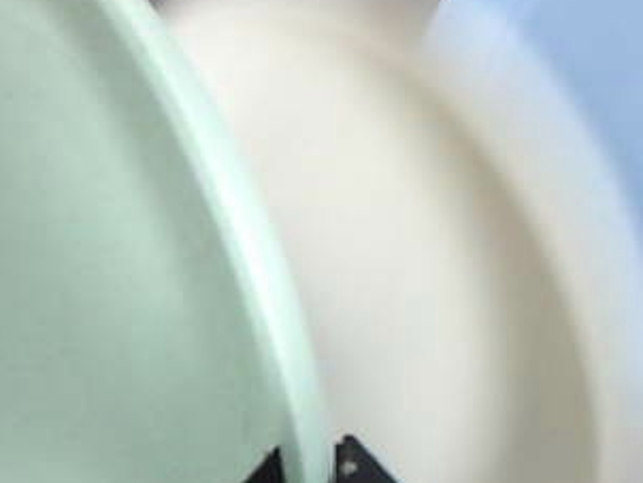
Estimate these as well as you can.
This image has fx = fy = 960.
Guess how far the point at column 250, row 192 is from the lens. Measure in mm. about 114 millimeters
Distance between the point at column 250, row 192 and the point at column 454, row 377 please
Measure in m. about 0.175 meters
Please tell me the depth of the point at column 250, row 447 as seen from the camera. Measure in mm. about 143 millimeters
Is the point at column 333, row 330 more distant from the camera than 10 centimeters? yep
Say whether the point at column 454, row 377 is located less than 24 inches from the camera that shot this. yep
